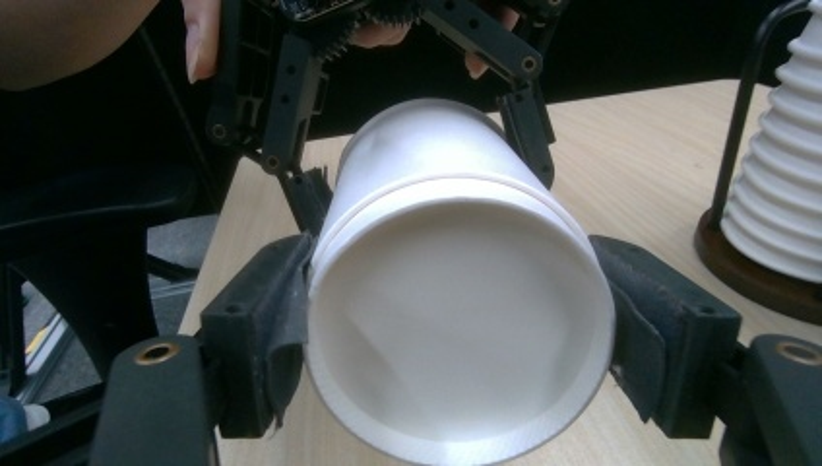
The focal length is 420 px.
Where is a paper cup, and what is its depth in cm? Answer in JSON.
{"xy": [460, 313], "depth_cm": 7.7}
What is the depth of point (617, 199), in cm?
30.9
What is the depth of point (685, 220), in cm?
28.0
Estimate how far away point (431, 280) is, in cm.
7.5
